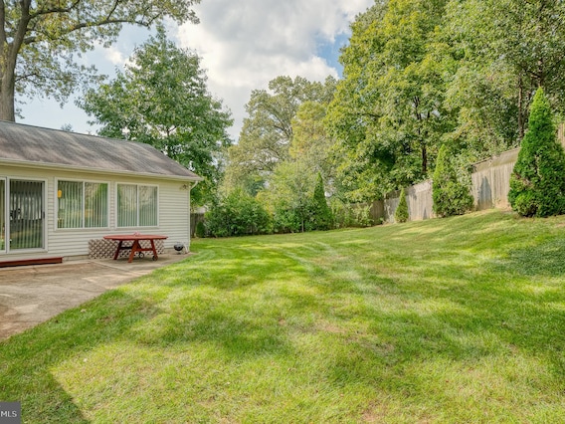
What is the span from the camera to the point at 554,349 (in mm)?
2361

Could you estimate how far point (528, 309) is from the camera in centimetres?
310

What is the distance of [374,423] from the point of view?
1696 millimetres

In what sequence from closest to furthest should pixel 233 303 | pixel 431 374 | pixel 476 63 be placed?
pixel 431 374
pixel 233 303
pixel 476 63

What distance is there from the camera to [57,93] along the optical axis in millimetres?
15618

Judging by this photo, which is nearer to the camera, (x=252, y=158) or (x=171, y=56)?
(x=171, y=56)

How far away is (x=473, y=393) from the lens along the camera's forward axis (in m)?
1.93

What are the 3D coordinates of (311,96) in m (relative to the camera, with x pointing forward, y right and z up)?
(28.63, 2.72, 10.99)

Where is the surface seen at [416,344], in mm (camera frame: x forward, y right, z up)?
(2545, 1105, -1101)

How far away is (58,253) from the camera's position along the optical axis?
747 cm

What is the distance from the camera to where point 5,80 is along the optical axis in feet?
39.9

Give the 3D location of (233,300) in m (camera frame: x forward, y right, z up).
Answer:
(3.80, -0.63, -1.12)

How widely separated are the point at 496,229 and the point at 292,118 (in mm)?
22516

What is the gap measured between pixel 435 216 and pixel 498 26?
6683 millimetres

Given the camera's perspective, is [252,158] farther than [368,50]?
Yes

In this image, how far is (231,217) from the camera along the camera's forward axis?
16691 mm

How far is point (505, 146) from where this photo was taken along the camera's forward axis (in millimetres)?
11524

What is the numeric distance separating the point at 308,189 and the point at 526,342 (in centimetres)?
1550

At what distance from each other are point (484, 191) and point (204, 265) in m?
9.49

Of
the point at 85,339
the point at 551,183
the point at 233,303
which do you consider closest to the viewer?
the point at 85,339

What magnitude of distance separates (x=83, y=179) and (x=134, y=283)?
4.75 metres

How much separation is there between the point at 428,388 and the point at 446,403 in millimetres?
146

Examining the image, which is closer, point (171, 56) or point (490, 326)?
point (490, 326)
